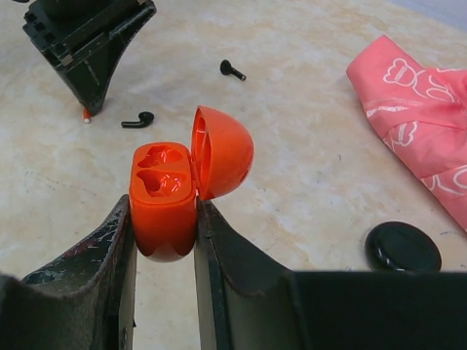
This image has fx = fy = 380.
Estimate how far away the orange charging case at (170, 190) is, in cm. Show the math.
Actual size ≈ 4.8 cm
Edges: (135, 237), (227, 115)
Apparent size = √((227 − 135)² + (237 − 115)²) = 153 px
Depth = focal length × actual size ÷ apparent size = 380 × 4.8 ÷ 153 = 11.9 cm
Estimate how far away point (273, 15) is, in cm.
53.8
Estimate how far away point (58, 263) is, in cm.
8.4
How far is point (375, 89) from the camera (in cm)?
36.4
